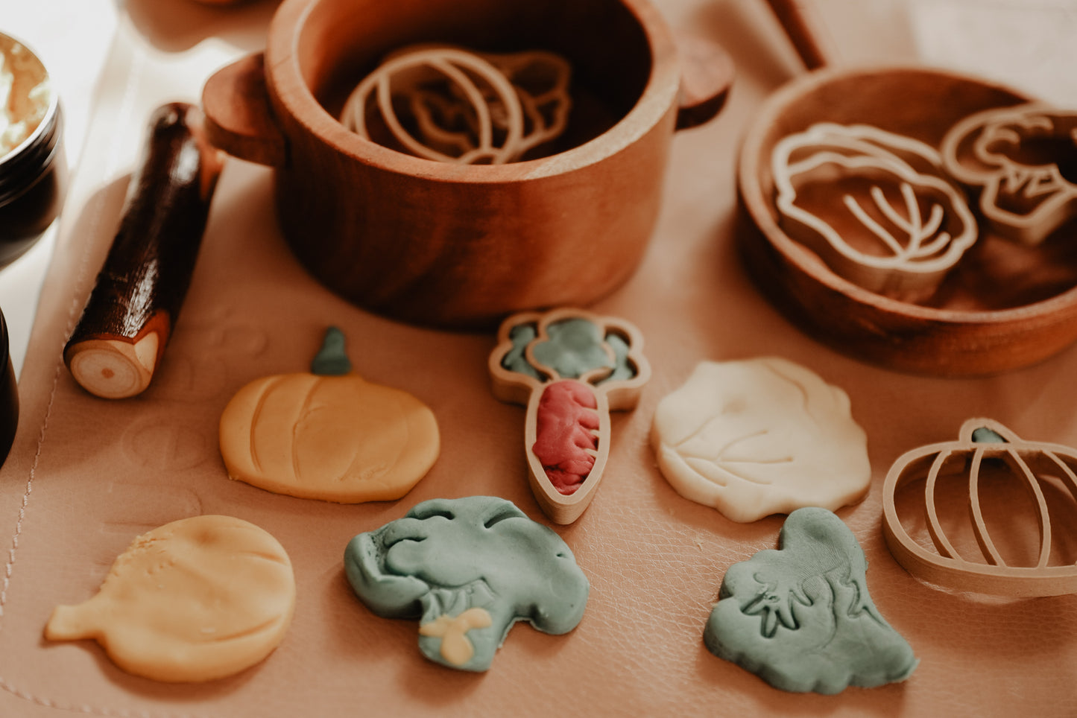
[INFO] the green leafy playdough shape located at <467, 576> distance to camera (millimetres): 396
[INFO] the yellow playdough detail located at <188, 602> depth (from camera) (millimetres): 388
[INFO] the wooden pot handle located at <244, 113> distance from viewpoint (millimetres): 449
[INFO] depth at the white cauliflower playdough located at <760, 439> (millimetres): 438
